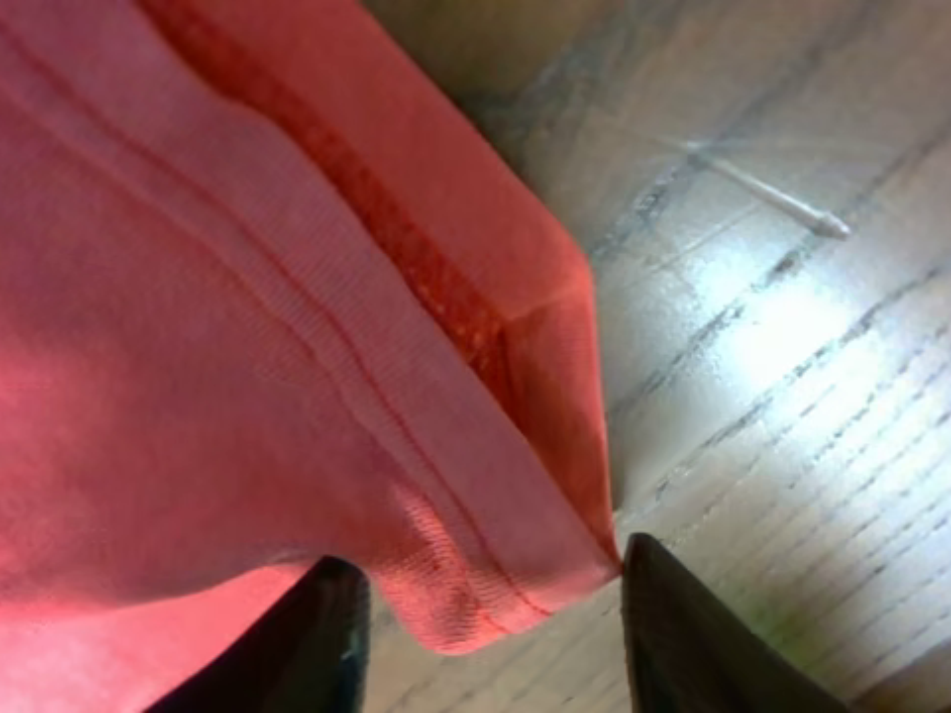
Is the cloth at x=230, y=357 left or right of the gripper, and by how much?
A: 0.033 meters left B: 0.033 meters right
A
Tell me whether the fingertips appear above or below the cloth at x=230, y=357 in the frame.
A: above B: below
B
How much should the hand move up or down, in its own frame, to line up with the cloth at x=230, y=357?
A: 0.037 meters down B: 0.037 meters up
B
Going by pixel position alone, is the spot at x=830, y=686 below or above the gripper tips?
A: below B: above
A
